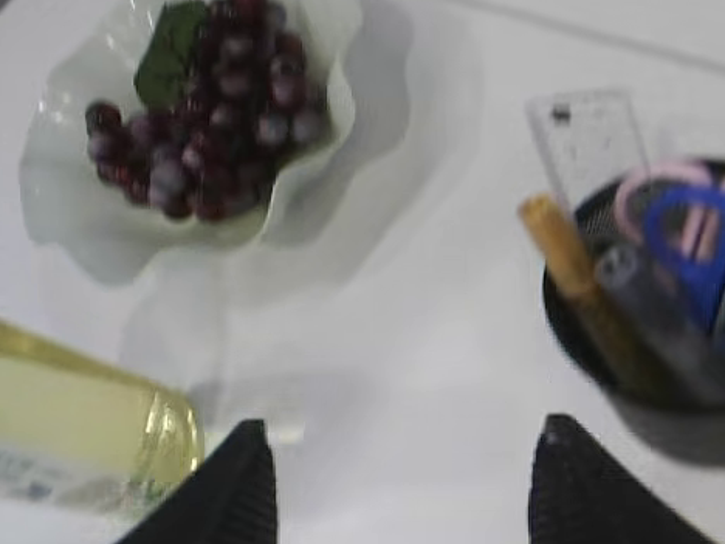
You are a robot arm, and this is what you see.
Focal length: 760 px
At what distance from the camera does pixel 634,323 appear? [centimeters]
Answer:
21.9 cm
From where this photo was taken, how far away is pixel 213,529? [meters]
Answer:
0.087 m
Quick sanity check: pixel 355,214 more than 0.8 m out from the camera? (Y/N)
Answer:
N
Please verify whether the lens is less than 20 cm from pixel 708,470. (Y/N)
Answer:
N
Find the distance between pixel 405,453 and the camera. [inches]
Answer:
13.2 in
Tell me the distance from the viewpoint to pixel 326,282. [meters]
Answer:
0.394 m
